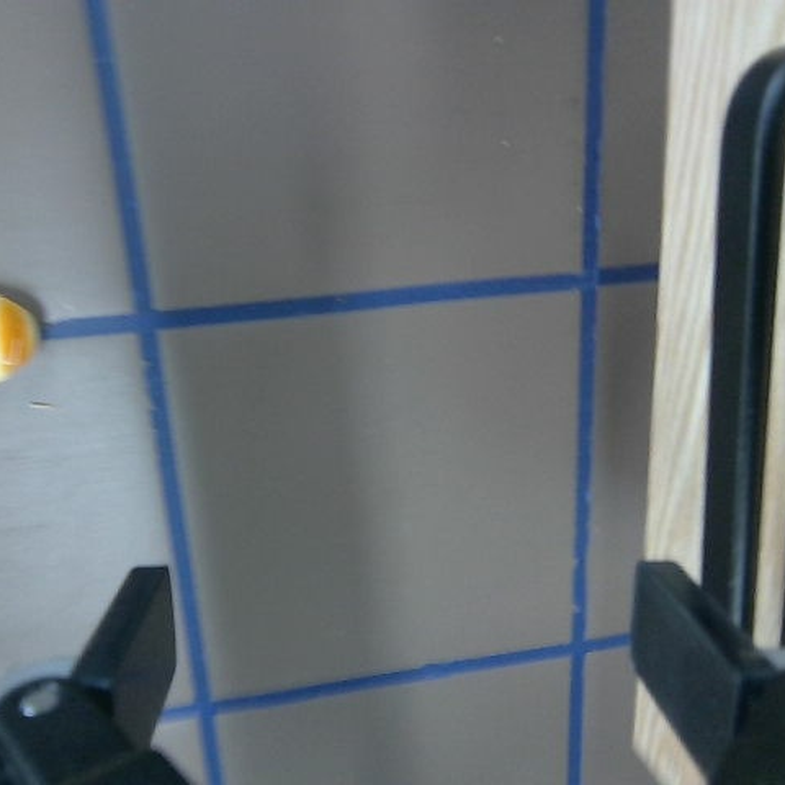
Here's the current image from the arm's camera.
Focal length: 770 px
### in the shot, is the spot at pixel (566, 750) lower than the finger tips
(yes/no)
yes

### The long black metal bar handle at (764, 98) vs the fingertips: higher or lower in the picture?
higher

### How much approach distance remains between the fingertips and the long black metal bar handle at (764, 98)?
2.6 cm

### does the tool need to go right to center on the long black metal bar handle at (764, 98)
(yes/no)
yes

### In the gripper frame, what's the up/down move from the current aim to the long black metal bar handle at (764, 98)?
9.8 cm up

